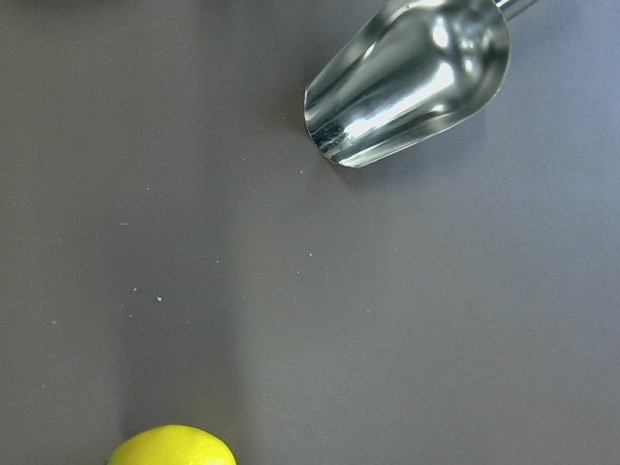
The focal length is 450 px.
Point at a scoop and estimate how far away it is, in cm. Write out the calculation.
Pixel: (407, 81)
Opposite edges: (372, 18), (467, 117)
Span in pixels = sqrt((467 - 372)^2 + (117 - 18)^2) = 137 px
Physical span ≈ 9.5 cm
Distance from the camera = focal length * physical span / span in pixels = 450 * 9.5 / 137 = 31.2 cm
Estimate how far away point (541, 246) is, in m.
0.347
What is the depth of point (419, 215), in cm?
34.4
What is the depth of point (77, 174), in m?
0.336
